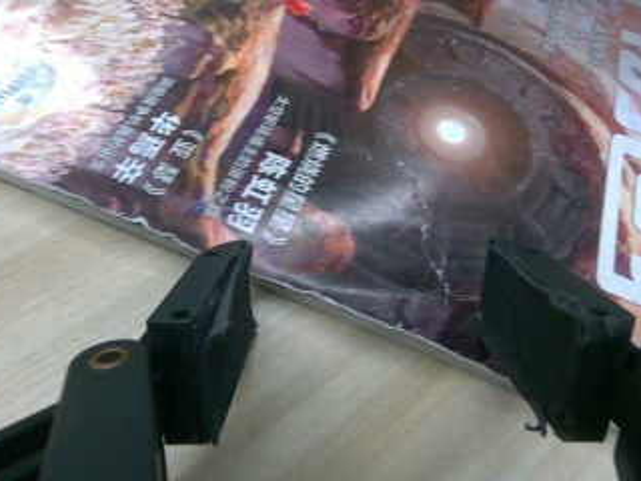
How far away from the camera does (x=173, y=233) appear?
0.111m

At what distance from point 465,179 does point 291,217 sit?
0.052 metres

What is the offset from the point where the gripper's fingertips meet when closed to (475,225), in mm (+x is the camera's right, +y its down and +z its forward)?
(29, -11, 6)

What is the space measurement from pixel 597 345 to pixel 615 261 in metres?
0.069

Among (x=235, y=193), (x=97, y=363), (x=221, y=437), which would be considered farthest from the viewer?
(x=235, y=193)

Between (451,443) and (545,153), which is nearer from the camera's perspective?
(451,443)

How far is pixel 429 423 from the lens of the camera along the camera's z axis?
0.101 m

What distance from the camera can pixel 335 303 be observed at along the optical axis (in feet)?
0.348

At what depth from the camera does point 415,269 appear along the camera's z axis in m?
0.111

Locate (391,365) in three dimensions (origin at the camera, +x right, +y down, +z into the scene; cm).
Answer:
(1.8, 3.1, 10.6)

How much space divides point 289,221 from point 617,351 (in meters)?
0.077

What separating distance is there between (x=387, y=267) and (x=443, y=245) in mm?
17

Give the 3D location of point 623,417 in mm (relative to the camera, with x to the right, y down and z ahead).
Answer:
(44, 26, 61)

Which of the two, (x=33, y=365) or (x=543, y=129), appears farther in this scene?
(x=543, y=129)

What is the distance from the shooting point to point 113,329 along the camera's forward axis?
0.104 meters

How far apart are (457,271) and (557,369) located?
0.150 ft

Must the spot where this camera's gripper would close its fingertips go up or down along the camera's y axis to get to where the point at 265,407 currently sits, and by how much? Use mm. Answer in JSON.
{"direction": "down", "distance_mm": 32}

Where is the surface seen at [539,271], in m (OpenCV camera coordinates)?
(0.040, 0.006, 0.077)

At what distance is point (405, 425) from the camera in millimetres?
100

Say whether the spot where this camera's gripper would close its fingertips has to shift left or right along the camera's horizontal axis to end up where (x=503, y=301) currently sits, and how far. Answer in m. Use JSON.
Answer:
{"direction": "right", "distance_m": 0.022}

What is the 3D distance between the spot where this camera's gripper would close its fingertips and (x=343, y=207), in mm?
18

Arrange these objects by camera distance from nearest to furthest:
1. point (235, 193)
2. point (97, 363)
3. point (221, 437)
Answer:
point (97, 363) < point (221, 437) < point (235, 193)

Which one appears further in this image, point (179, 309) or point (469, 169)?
point (469, 169)

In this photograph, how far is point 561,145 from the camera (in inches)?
5.28

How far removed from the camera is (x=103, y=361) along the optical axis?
0.062 metres

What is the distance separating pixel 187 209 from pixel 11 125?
58 millimetres

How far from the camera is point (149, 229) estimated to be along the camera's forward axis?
111 mm
